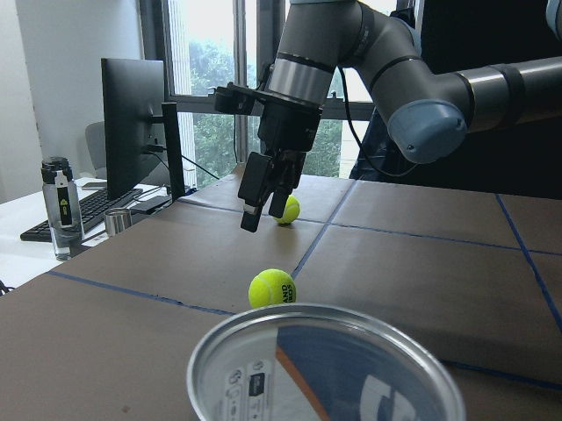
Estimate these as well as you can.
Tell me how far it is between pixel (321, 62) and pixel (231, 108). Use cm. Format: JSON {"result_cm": 11.4}
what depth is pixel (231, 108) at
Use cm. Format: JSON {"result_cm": 47.4}
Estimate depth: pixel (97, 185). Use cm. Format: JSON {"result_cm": 151.1}
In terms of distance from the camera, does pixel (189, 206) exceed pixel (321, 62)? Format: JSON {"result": true}
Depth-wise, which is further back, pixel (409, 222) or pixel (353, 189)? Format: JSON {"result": "pixel (353, 189)"}
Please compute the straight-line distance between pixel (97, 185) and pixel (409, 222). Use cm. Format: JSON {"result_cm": 113.6}
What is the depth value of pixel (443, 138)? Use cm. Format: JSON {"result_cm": 43.4}
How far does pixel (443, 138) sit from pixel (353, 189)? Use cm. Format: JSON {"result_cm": 74.2}
